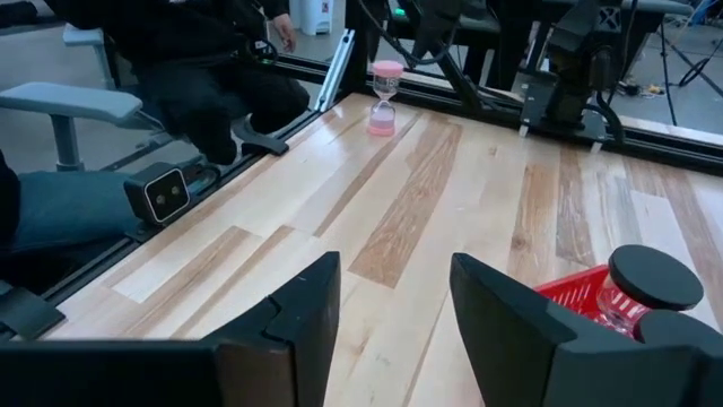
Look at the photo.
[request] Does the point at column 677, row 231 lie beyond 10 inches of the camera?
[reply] Yes
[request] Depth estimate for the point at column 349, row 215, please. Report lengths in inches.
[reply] 15.7 inches
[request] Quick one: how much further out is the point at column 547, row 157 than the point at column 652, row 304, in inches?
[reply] 13.2 inches
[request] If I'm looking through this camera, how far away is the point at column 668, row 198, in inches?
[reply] 18.4 inches
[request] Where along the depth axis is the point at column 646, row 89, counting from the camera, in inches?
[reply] 126.3 inches
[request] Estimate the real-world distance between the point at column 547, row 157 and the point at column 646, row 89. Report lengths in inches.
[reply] 142.3 inches
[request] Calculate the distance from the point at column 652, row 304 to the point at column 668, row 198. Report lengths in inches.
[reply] 14.2 inches
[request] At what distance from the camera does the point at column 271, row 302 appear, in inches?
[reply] 2.9 inches
